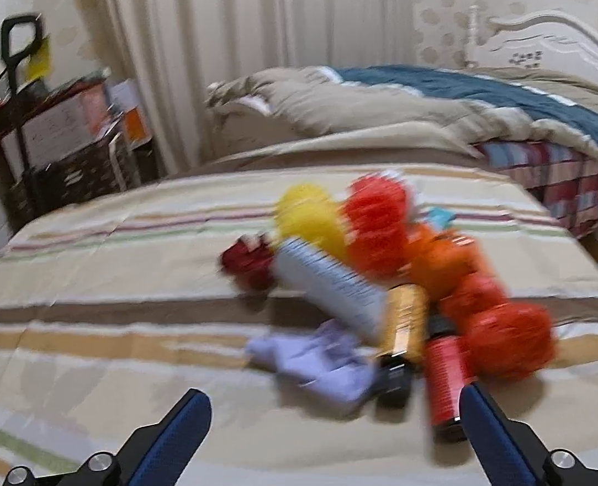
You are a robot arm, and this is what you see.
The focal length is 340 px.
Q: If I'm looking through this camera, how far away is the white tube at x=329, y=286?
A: 0.190 metres
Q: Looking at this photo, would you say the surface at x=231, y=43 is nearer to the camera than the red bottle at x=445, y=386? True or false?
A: false
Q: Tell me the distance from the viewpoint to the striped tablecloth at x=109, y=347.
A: 0.202 metres
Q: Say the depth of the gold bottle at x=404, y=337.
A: 0.159 metres
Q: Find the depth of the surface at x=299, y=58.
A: 1.953 metres
